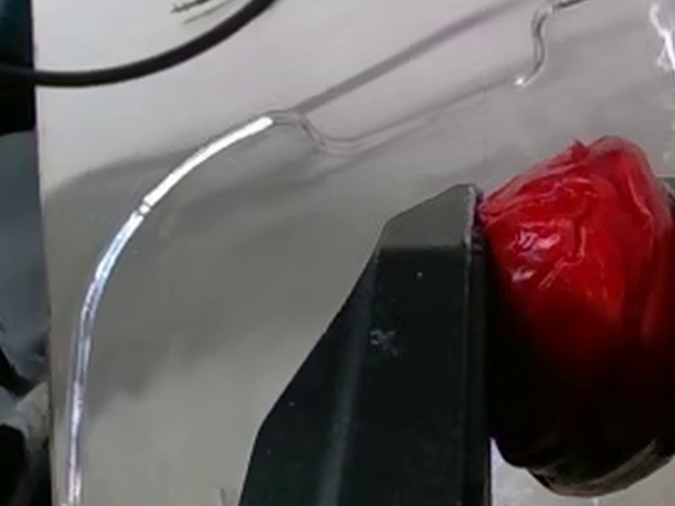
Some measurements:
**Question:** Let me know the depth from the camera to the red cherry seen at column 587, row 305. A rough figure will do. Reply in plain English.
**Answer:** The range from the camera to the red cherry seen at column 587, row 305 is 8cm.

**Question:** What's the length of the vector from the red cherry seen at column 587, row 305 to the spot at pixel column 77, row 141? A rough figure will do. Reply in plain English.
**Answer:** The 3D distance between the red cherry seen at column 587, row 305 and the spot at pixel column 77, row 141 comes to 30cm.

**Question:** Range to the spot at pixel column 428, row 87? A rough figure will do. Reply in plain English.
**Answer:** Seen from the camera, the spot at pixel column 428, row 87 lies at a depth of 30cm.

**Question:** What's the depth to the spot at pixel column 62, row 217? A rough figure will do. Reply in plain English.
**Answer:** The spot at pixel column 62, row 217 appears at a camera distance of 33cm.

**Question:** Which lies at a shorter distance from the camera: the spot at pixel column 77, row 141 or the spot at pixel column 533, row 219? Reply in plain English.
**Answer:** Of the spot at pixel column 77, row 141 and the spot at pixel column 533, row 219, the one in front from the camera's view is the spot at pixel column 533, row 219.

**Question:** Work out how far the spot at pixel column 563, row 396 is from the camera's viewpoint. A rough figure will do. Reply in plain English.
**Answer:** The z-distance from the camera to the spot at pixel column 563, row 396 is 8cm.

